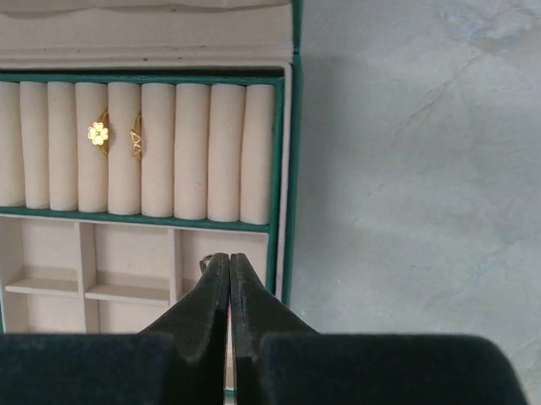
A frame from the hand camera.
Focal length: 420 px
**How far does the camera sit from the point at x=269, y=181, in inches?**
7.4

**How long would a straight line from the point at x=197, y=225 to the point at x=476, y=221 be, in inches?**
6.1

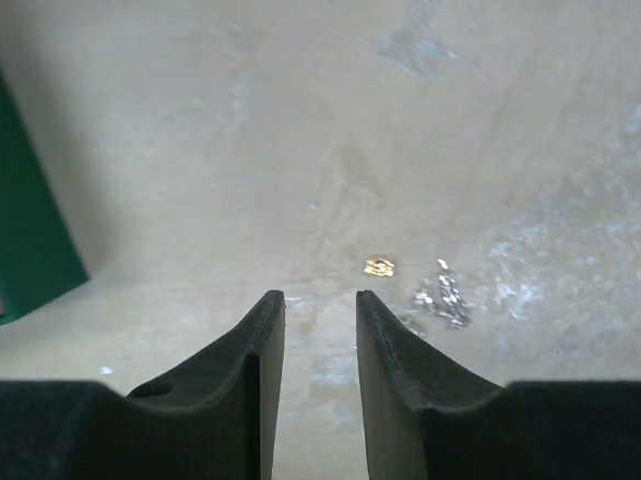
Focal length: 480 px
**How far does the camera sit from the point at x=536, y=230, in inches?**
9.2

**How long would a straight line from the point at x=21, y=290 to the point at x=443, y=207 be, in inches?**
7.6

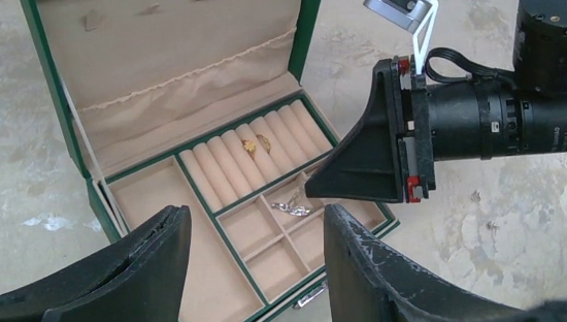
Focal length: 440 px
**How far does the camera sit from the point at x=356, y=279, in inches?**
3.6

**How long would a straight line from the point at x=235, y=320 to the point at x=555, y=114 be, in inches?**
10.6

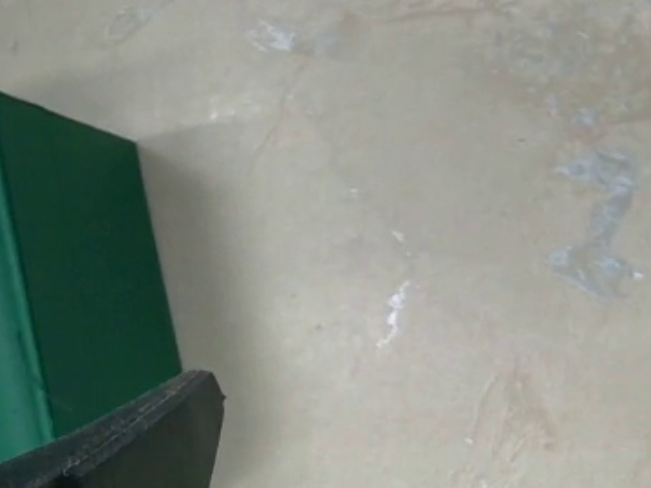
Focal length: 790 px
**How far does the camera sit from the point at x=281, y=393, in inches?**
13.7

**How long would a straight line from the point at x=281, y=393 to the point at x=601, y=467 be, in inches?**
5.5

